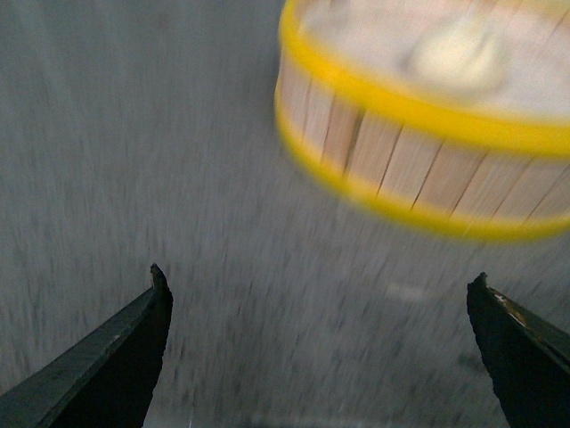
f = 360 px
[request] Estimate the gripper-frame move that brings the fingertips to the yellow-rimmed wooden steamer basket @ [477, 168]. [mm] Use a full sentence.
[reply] The three-part move needed to put the fingertips on the yellow-rimmed wooden steamer basket @ [477, 168] is 70 millimetres to the right, 15 millimetres up and 57 millimetres forward.
